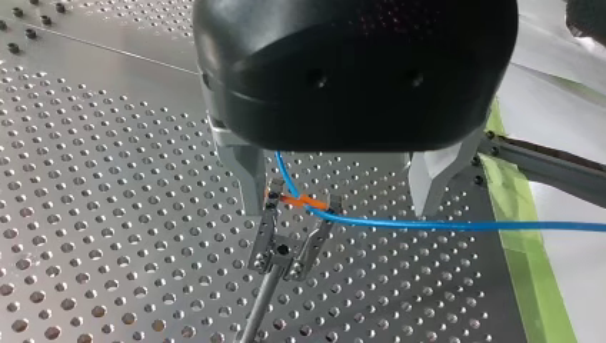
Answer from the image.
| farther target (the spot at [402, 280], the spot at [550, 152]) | The spot at [550, 152] |
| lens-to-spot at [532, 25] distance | 0.878m |
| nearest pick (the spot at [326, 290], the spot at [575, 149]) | The spot at [326, 290] |
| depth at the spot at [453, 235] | 0.421m |
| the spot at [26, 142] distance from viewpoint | 0.363m |
